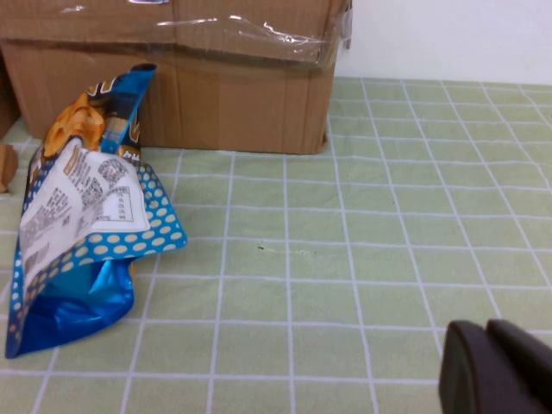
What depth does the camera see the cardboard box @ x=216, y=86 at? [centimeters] Its depth is about 46.2cm.
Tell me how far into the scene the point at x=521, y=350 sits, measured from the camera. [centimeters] The camera is 9.9cm from the point at x=521, y=350.
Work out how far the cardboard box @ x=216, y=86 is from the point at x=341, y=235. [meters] It comes to 0.170m.
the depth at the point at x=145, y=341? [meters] 0.344m, roughly.
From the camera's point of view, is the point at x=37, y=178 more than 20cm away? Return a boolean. true
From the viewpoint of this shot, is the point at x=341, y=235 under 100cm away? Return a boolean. true
